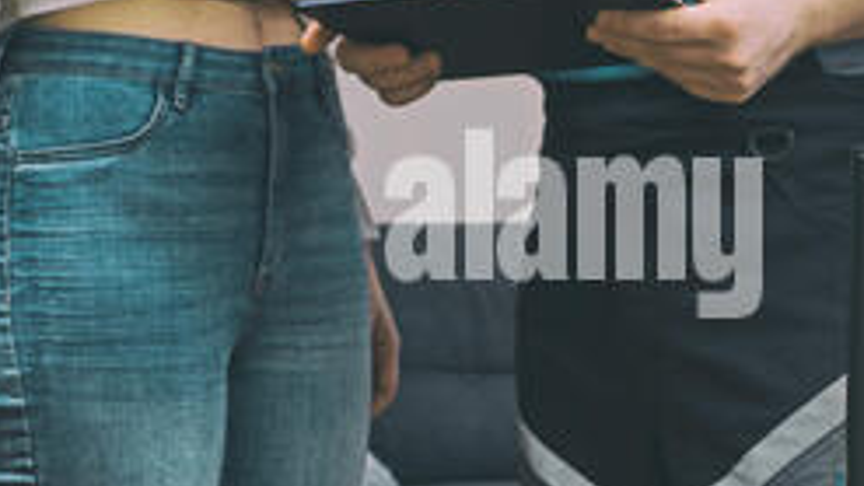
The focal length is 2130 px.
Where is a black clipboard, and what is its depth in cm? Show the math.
Location: (498, 19)
Edge pixels: (302, 15), (680, 5)
Apparent span = √((680 - 302)² + (15 - 5)²) = 378 px
Actual span ≈ 30.0 cm
Depth = focal length · actual span / apparent span = 2130 · 30.0 / 378 = 169.0 cm
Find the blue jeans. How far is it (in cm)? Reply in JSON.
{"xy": [166, 361], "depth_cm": 169.7}
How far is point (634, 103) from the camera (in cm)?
177.8
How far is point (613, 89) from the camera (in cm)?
178.8
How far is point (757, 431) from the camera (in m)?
1.73
